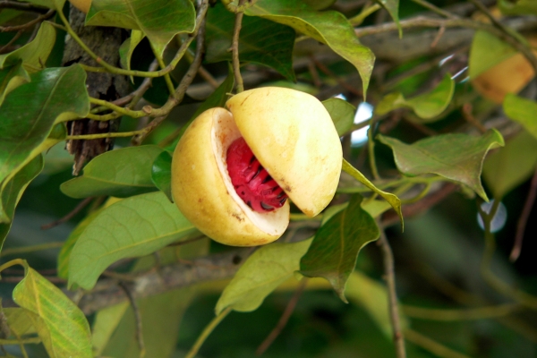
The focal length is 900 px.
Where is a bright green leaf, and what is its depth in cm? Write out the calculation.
Position in the image: (125, 234)
Opposite edges: (69, 266), (176, 208)
Size in the image = sqrt((176 - 69)**2 + (266 - 208)**2) = 122 px
Real size ~ 6.0 cm
Distance from the camera = focal length * real size / size in the image = 900 * 6.0 / 122 = 44.3 cm
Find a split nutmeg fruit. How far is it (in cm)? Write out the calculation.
Position in the image: (256, 166)
Opposite edges: (179, 208), (331, 121)
Size in the image = sqrt((331 - 179)**2 + (208 - 121)**2) = 175 px
Real size ~ 7.1 cm
Distance from the camera = focal length * real size / size in the image = 900 * 7.1 / 175 = 36.5 cm
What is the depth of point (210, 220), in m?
0.365
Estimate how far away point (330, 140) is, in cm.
36.4
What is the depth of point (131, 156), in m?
0.421
